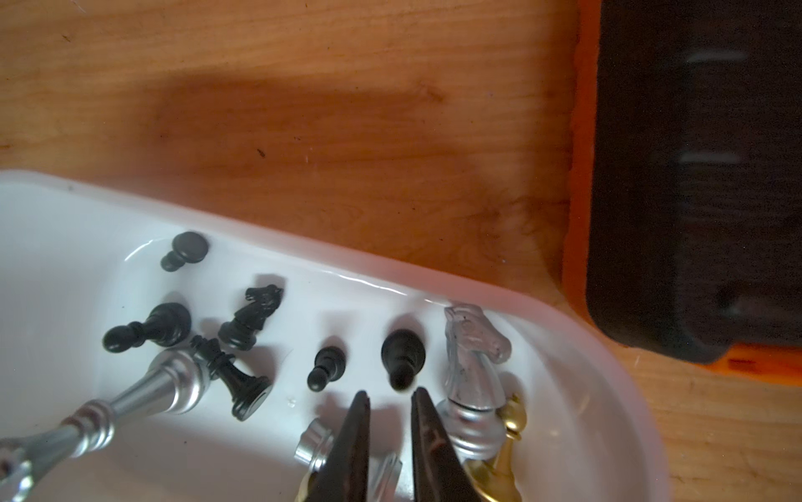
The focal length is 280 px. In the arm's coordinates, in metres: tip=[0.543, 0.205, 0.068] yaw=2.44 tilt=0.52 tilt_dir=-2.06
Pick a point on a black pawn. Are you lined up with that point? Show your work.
Black pawn: at (403, 355)
Spot straight below the gripper: (400, 376)
Gap right in the image ~ 0.000 m
Gap up in the image ~ 0.006 m
Image right, in the arm's axes = (cos(yaw), sin(yaw)) = (cos(2.44), sin(2.44)) = (-0.764, 0.645)
Image up, in the arm's axes = (-sin(yaw), cos(yaw)) = (-0.645, -0.764)
Move = gap right * image right + gap up * image up = 0.000 * (-0.764, 0.645) + 0.006 * (-0.645, -0.764) = (-0.004, -0.005) m
Goal = tip + move = (0.543, 0.205) + (-0.004, -0.005) = (0.539, 0.200) m
Distance to move = sqrt((-0.004)**2 + (-0.005)**2) = 0.006 m
Lined up (within 0.02 m)? 0.006 < 0.02, so yes
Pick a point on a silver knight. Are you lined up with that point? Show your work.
Silver knight: at (473, 351)
Spot straight below the gripper: (400, 376)
Gap right in the image ~ 0.029 m
Gap up in the image ~ 0.010 m
Image right, in the arm's axes = (cos(yaw), sin(yaw)) = (cos(2.44), sin(2.44)) = (-0.764, 0.645)
Image up, in the arm's axes = (-sin(yaw), cos(yaw)) = (-0.645, -0.764)
Move = gap right * image right + gap up * image up = 0.029 * (-0.764, 0.645) + 0.010 * (-0.645, -0.764) = (-0.029, 0.011) m
Goal = tip + move = (0.543, 0.205) + (-0.029, 0.011) = (0.514, 0.216) m
Distance to move = sqrt((-0.029)**2 + 0.011**2) = 0.031 m
Lined up (within 0.02 m)? 0.031 >= 0.02, so no
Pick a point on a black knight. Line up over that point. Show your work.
Black knight: at (254, 316)
Spot straight below the gripper: (400, 376)
Gap right in the image ~ -0.073 m
Gap up in the image ~ 0.020 m
Image right, in the arm's axes = (cos(yaw), sin(yaw)) = (cos(2.44), sin(2.44)) = (-0.764, 0.645)
Image up, in the arm's axes = (-sin(yaw), cos(yaw)) = (-0.645, -0.764)
Move = gap right * image right + gap up * image up = -0.073 * (-0.764, 0.645) + 0.020 * (-0.645, -0.764) = (0.043, -0.062) m
Goal = tip + move = (0.543, 0.205) + (0.043, -0.062) = (0.586, 0.143) m
Distance to move = sqrt(0.043**2 + (-0.062)**2) = 0.075 m
Lined up to begin with (within 0.02 m)? 0.075 >= 0.02, so no
